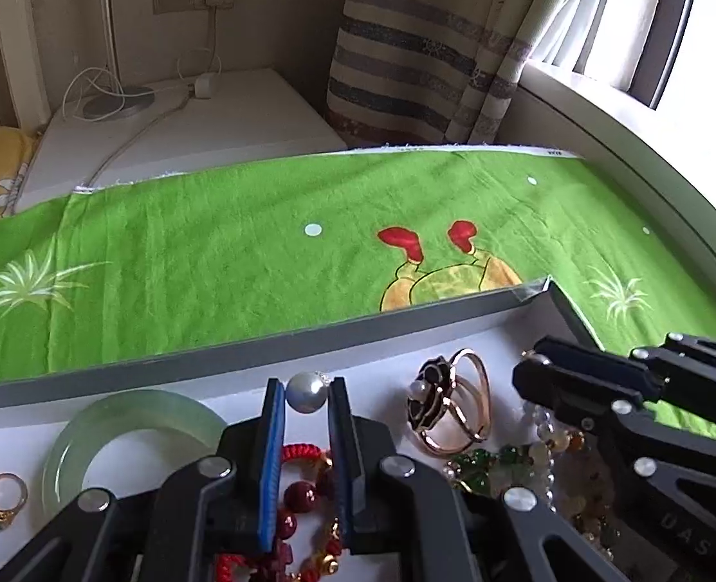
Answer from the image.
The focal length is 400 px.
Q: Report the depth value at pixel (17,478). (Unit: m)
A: 0.098 m.
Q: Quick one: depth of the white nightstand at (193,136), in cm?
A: 54.6 cm.
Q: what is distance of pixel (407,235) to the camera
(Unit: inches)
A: 9.3 in.
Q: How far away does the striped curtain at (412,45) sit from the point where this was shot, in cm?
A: 56.4 cm.
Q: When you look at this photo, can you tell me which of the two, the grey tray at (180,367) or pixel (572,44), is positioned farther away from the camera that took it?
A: Pixel (572,44).
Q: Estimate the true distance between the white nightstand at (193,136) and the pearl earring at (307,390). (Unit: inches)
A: 22.1 in.
